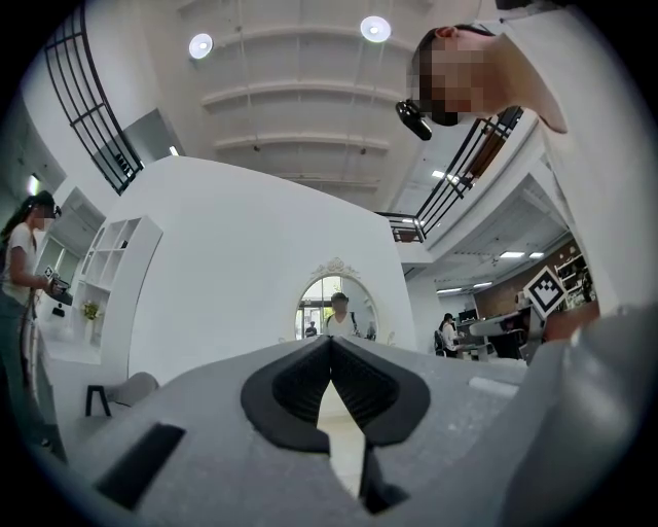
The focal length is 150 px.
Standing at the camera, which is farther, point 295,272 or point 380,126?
point 380,126

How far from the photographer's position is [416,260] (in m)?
2.92

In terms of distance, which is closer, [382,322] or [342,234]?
[382,322]

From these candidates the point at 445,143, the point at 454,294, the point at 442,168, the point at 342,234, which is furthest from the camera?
the point at 454,294

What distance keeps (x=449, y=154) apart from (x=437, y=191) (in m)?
2.38

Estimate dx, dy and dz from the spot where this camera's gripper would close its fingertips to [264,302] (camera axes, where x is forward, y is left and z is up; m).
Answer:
(0.707, 0.371, -0.186)

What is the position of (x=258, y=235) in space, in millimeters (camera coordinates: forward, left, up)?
(1019, 494, 169)

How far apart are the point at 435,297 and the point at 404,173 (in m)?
3.82

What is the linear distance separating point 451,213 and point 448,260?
4.276 ft

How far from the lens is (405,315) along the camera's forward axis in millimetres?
872

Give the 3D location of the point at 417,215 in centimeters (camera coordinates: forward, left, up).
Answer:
(372.3, -234.3, 116.6)

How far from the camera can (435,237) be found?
277.8 cm

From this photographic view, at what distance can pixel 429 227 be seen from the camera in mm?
3259

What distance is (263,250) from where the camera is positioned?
0.96m

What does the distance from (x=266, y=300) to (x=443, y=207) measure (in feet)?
12.54

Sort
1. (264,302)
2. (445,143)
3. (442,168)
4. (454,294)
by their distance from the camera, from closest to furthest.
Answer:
1. (264,302)
2. (445,143)
3. (442,168)
4. (454,294)

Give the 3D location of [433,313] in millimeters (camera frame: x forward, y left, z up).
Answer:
(3776, -2921, -1522)

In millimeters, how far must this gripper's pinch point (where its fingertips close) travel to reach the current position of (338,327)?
796

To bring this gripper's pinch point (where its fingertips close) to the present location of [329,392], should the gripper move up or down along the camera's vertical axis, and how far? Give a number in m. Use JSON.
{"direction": "down", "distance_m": 0.602}

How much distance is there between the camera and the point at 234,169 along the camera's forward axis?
1405mm

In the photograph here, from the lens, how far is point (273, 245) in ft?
3.24

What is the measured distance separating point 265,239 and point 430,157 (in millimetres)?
5557

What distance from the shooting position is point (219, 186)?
124.7cm

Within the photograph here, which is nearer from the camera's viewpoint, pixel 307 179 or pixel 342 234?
pixel 342 234

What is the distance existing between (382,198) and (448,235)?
353.6 centimetres

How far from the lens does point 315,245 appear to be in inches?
39.90

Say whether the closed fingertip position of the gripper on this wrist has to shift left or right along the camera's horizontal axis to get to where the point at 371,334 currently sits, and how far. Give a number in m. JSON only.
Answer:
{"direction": "right", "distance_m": 0.226}
